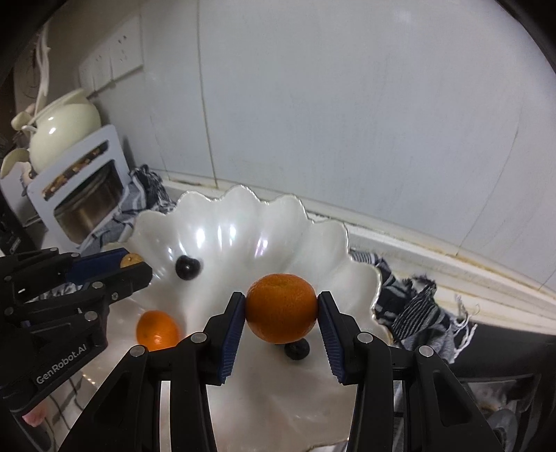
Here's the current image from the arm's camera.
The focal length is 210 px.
The depth of point (323, 129) is 184 millimeters.
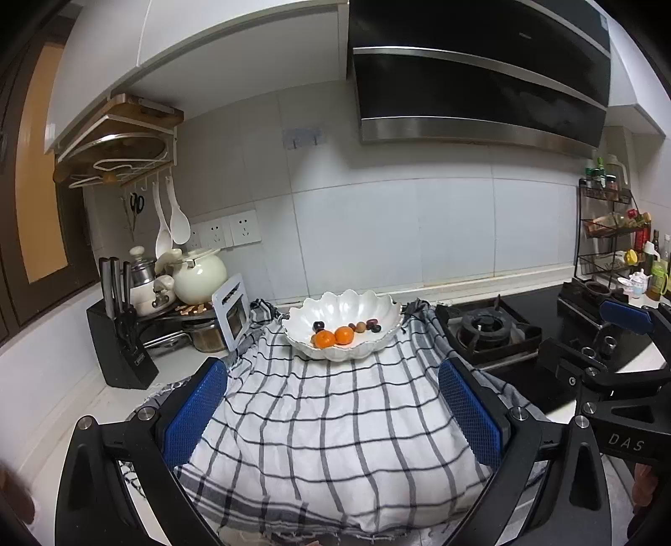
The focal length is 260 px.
The depth of point (186, 272) is 568 millimeters.
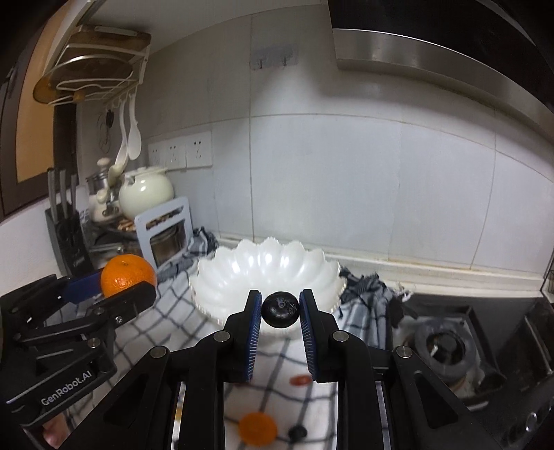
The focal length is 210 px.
The depth of point (387, 346) is 243 millimeters.
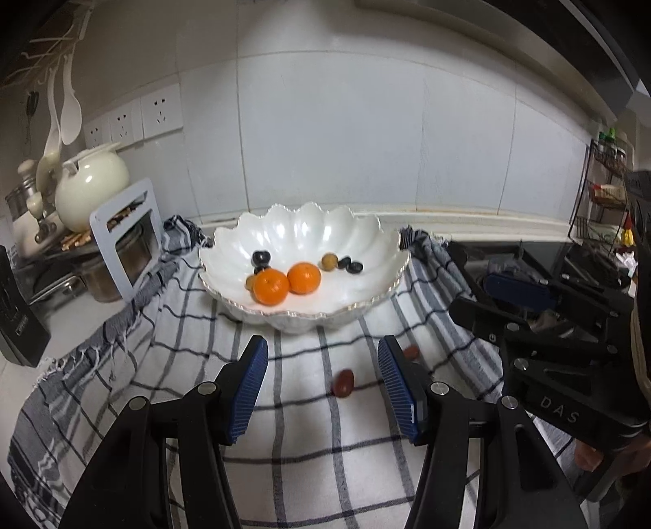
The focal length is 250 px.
The depth of point (435, 298) is 323 millimeters.
